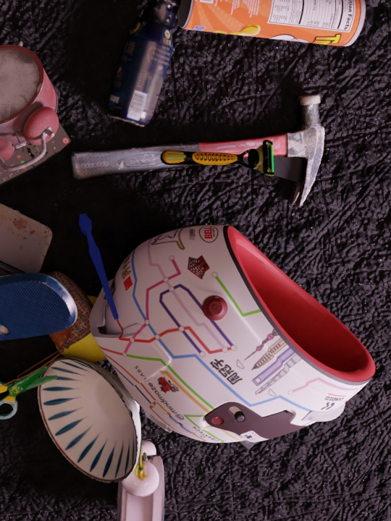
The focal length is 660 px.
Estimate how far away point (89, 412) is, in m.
0.850
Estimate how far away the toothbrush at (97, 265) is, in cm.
79.0
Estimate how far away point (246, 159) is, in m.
0.807
